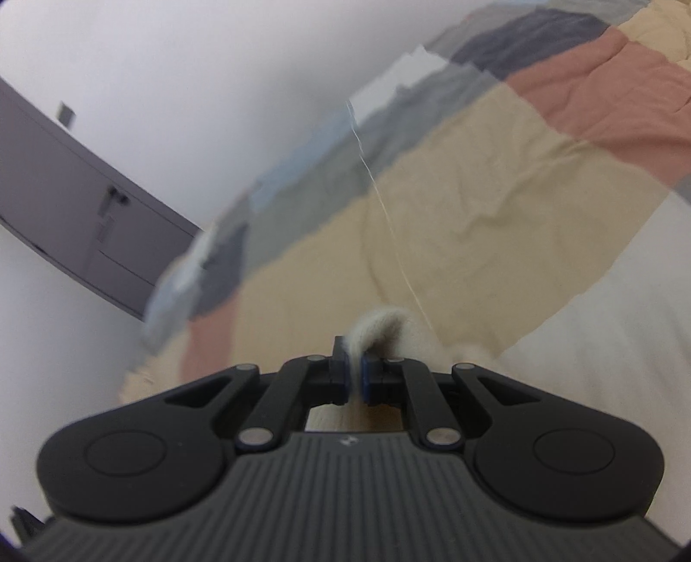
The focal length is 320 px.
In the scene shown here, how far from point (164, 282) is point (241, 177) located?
1.641ft

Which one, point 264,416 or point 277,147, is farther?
point 277,147

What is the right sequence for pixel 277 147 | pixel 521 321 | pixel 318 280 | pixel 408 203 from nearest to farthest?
pixel 521 321
pixel 408 203
pixel 318 280
pixel 277 147

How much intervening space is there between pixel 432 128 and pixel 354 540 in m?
0.34

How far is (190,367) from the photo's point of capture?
1.548ft

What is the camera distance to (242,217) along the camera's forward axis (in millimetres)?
668

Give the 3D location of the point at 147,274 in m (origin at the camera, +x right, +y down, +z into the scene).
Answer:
(-1.135, 0.036, 1.518)

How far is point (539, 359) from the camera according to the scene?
5.45 inches

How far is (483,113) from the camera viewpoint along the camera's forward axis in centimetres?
26.4

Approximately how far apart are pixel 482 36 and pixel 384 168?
263mm

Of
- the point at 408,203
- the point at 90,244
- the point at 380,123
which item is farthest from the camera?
the point at 90,244

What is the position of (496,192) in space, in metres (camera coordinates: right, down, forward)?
(0.106, -0.056, 0.218)

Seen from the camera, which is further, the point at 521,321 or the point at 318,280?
the point at 318,280

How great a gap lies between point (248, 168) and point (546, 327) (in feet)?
3.90

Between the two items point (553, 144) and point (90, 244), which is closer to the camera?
point (553, 144)

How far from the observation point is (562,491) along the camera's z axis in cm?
3.6

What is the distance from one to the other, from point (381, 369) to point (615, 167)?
7.58 inches

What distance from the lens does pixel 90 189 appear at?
108.5 cm

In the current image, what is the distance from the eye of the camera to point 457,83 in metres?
0.32

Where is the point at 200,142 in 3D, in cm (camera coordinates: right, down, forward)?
(-56.6, -46.6, 103.7)

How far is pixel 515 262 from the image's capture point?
0.590 feet

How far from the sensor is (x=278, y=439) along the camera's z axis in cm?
5.6

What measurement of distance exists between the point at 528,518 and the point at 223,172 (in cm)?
130.0
